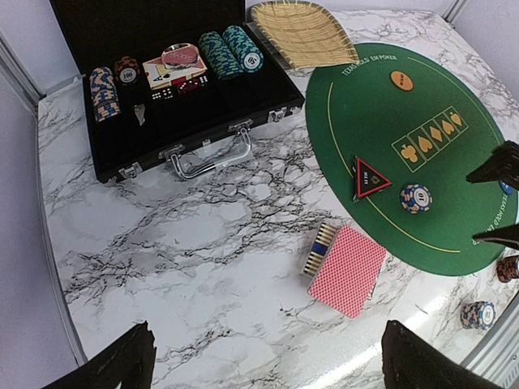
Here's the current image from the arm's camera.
[request] need to line up on the black case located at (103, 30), how much each way
(in inches)
[reply] left by 9.5 inches / up by 7.5 inches
[request] Exercise: find the lateral displacement from the fingertips to the black-red triangle. (in inches)
[reply] right by 5.7 inches
[request] How much approach distance remains between the fingertips and the black-red triangle in inches?
[reply] approximately 10.6 inches
